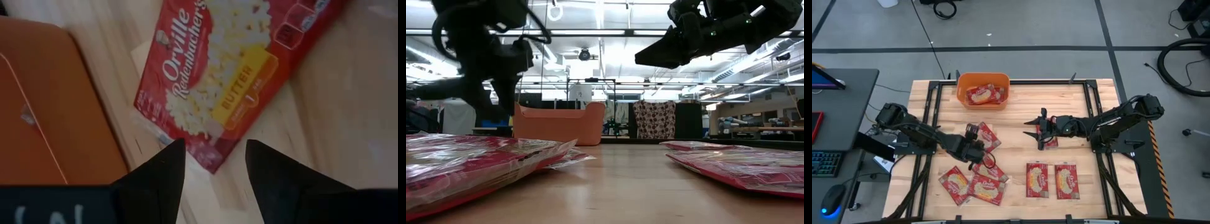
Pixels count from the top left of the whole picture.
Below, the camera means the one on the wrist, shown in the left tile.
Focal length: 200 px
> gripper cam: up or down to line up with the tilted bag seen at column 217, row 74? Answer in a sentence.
I'd say up.
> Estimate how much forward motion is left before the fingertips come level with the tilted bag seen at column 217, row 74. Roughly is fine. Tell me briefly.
Around 46 mm to go.
